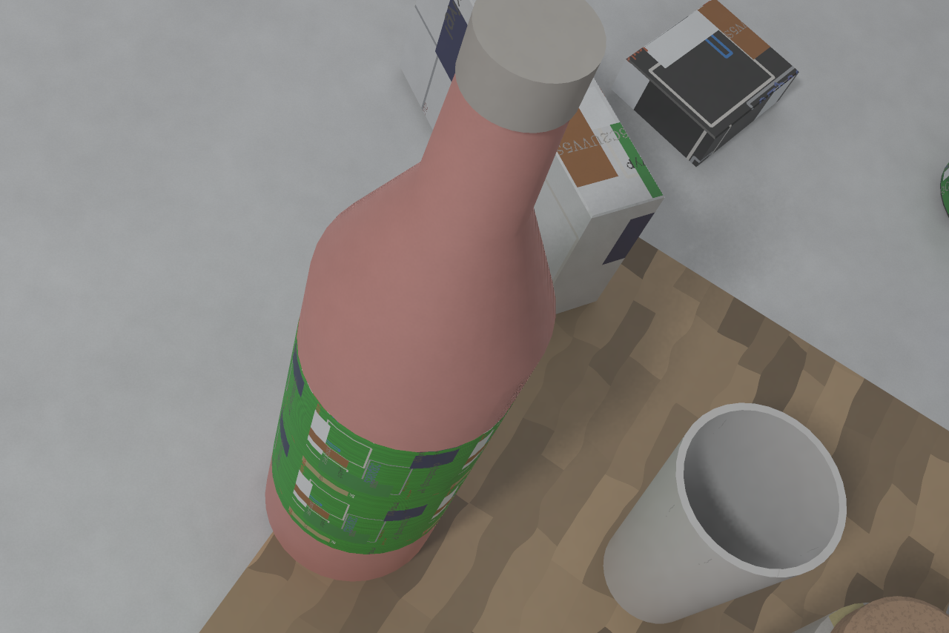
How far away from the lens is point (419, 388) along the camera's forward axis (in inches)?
12.60

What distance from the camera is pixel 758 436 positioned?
0.45 meters

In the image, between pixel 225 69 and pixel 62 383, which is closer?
pixel 62 383

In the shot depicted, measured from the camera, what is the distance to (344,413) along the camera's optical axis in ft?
1.14

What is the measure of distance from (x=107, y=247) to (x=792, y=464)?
0.32 metres

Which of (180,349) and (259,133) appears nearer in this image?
(180,349)

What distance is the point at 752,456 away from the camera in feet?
1.51

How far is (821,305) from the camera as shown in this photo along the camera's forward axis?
614 millimetres

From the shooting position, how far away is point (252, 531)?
1.594 ft

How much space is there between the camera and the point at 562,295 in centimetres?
55.0

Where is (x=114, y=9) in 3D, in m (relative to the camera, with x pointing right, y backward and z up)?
(-0.190, -0.600, 0.162)

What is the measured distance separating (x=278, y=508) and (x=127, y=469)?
0.07 meters

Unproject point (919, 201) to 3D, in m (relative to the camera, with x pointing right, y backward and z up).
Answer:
(0.262, -0.668, 0.067)

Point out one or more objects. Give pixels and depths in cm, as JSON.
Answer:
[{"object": "bottle", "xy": [429, 303], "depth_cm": 30.3}]

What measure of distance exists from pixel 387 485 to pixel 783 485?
0.17 m

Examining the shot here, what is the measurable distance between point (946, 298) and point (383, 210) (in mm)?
440

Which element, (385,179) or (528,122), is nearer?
(528,122)

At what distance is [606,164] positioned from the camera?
49.8 centimetres
